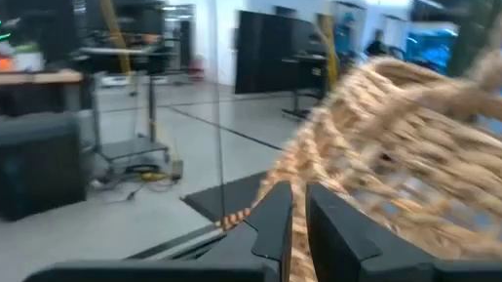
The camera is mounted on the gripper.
The gripper needs to line up with the basket at (468, 191); what side-to-side move does that take? [cm] Just the number. Use signs: + is right.
7.7
How far must you still advance to be level with the basket at (468, 191)? [cm] Just the number.
2.5
